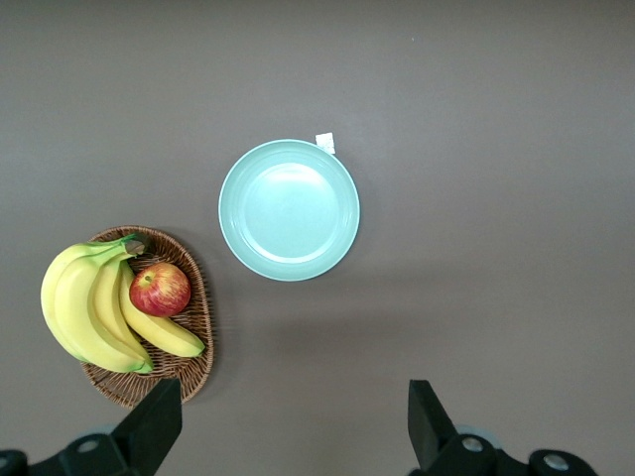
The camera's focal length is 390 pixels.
**If the red-yellow apple at (160, 290) slid into the small white tag at (324, 141), which way would the small white tag at (324, 141) get knocked from the camera's view, right or left?
Options: left | right**
right

**Would denying that the small white tag at (324, 141) is to the left of the red-yellow apple at (160, 290) be a mistake?
Options: yes | no**
no

